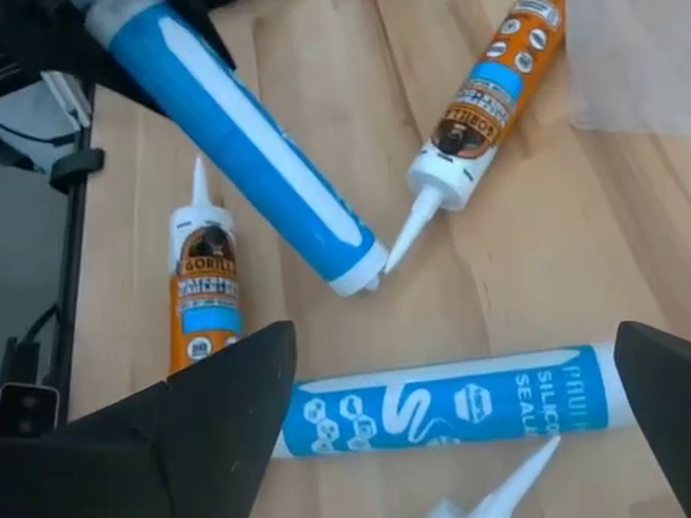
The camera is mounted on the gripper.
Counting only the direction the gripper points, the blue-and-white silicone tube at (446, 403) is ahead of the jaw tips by 121 mm.
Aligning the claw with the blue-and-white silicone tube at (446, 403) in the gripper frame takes 7 mm to the right and 111 mm down.
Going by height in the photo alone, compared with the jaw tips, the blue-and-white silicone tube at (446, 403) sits lower.
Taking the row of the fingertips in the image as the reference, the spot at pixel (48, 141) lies above it.
